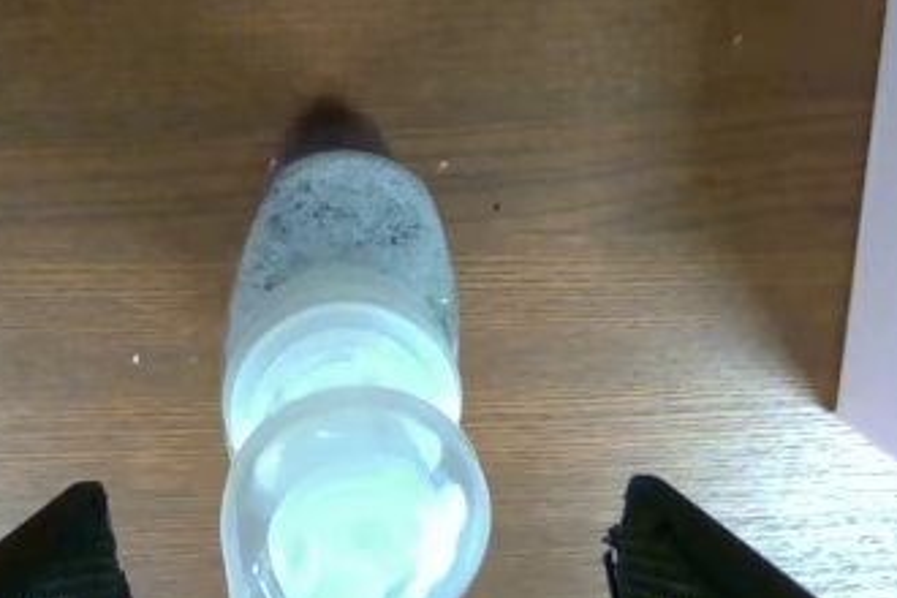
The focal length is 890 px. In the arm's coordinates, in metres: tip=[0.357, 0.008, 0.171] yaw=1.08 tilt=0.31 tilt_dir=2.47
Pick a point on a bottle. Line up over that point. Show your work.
Bottle: pixel (327, 542)
Going straight down, the gripper lands at: (363, 495)
Gap right in the image: about -0.005 m
Gap up in the image: about -0.006 m
Image right, in the arm's axes = (cos(yaw), sin(yaw)) = (cos(1.08), sin(1.08)) = (0.471, 0.882)
Image up, in the arm's axes = (-sin(yaw), cos(yaw)) = (-0.882, 0.471)
Move = gap right * image right + gap up * image up = -0.005 * (0.471, 0.882) + (-0.006) * (-0.882, 0.471) = (0.003, -0.007) m
Target = tip + move = (0.357, 0.008) + (0.003, -0.007) = (0.360, 0.001) m
Length of the move = sqrt(0.003^2 + (-0.007)^2) = 0.008 m
Lined up before the move (within 0.02 m)? 0.008 < 0.02, so yes
